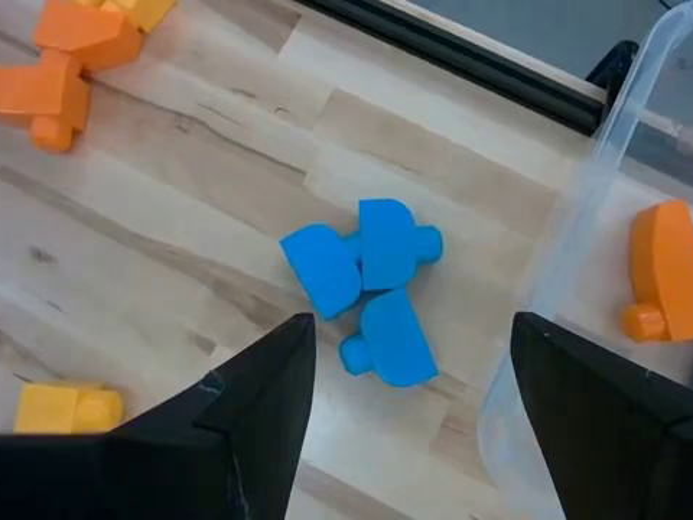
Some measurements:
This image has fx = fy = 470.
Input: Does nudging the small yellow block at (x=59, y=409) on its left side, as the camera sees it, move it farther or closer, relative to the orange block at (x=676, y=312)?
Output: Closer.
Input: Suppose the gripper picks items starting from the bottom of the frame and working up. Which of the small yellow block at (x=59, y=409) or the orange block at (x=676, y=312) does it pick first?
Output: The small yellow block.
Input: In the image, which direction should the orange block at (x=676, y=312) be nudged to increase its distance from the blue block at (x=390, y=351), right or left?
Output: Right.
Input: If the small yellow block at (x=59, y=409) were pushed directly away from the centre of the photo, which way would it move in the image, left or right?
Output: Left.
